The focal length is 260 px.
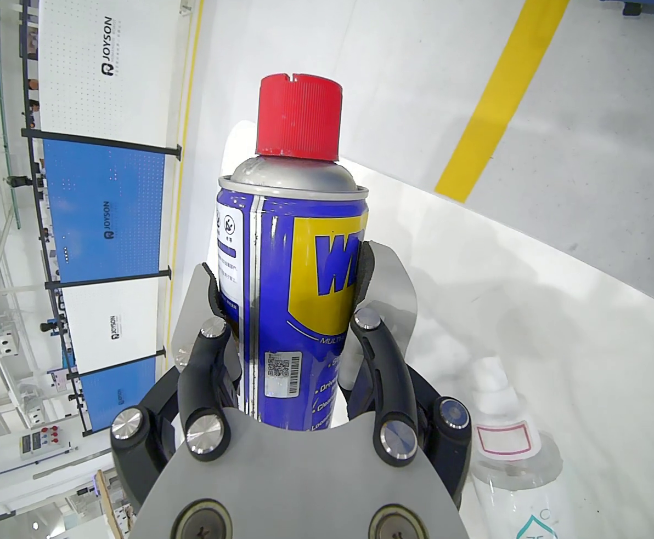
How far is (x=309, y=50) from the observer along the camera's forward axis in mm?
1080

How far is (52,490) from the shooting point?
2859 millimetres

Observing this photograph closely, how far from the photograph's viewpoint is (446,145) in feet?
2.67

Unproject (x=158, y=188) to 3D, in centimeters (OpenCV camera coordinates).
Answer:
(-164.4, -76.4, 238.2)

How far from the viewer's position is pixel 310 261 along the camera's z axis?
9.3 cm

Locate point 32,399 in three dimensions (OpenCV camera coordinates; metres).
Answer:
(-4.462, 1.993, 3.495)

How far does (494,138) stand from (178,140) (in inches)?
99.52

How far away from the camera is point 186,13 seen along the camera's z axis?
5.982 feet

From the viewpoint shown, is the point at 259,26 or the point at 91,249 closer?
the point at 259,26

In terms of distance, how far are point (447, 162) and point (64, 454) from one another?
549.5 centimetres

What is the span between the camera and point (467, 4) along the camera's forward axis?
0.67m

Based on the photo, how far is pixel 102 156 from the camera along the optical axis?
197.7 centimetres

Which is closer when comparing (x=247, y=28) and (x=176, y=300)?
(x=247, y=28)

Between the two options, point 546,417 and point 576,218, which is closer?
point 546,417

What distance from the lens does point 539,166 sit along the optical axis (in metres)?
0.68

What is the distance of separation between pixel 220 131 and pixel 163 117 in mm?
814

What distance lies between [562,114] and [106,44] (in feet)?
8.80

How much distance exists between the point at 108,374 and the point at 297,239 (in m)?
4.40

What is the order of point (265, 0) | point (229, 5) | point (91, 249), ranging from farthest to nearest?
1. point (91, 249)
2. point (229, 5)
3. point (265, 0)

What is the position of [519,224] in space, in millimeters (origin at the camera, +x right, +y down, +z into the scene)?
(509, -116, 716)

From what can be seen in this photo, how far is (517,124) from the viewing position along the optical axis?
695mm

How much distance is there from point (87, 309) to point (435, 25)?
3.61m

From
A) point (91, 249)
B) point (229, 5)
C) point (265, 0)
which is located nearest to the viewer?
point (265, 0)
